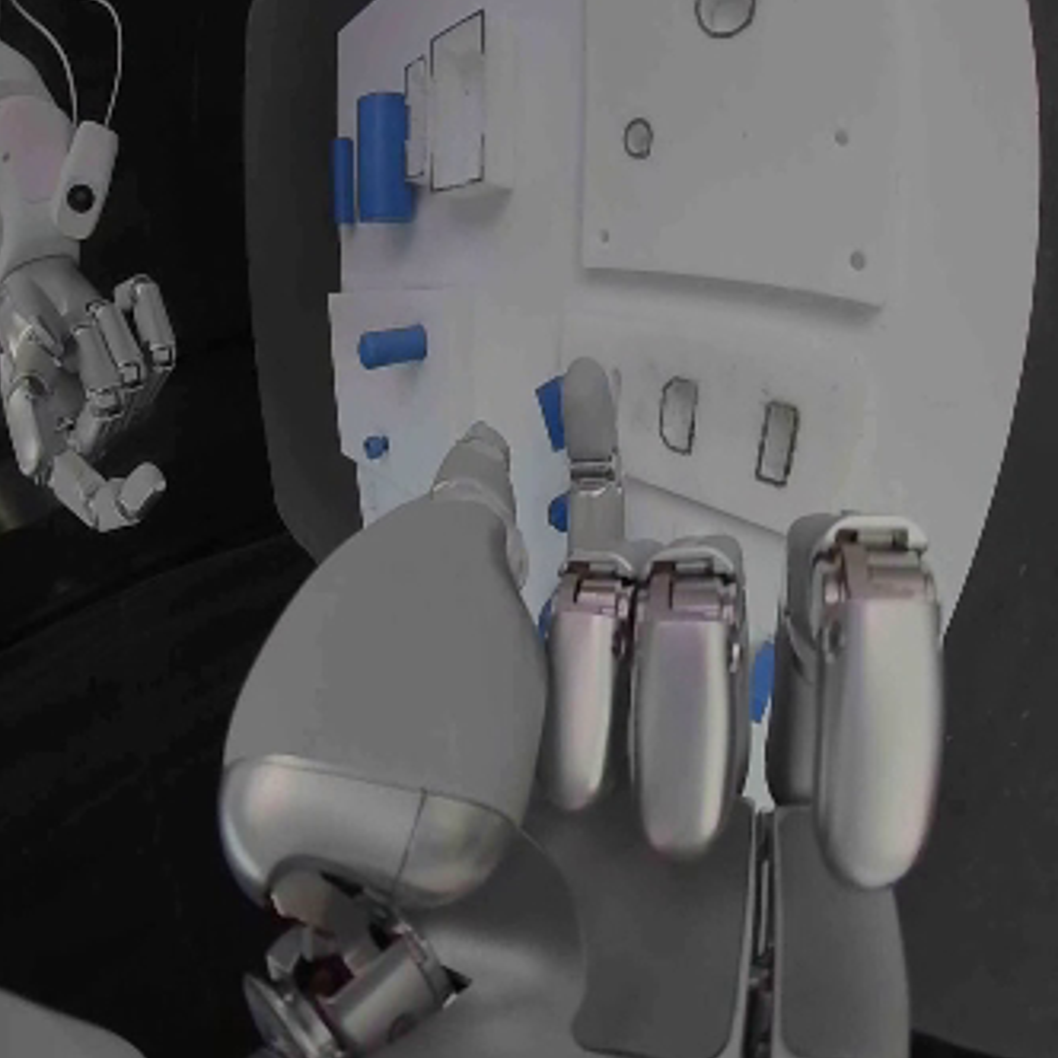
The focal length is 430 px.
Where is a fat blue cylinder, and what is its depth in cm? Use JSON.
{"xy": [377, 116], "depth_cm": 19.7}
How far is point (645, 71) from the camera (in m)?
0.13
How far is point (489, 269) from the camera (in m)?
0.21
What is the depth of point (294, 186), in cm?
34.1
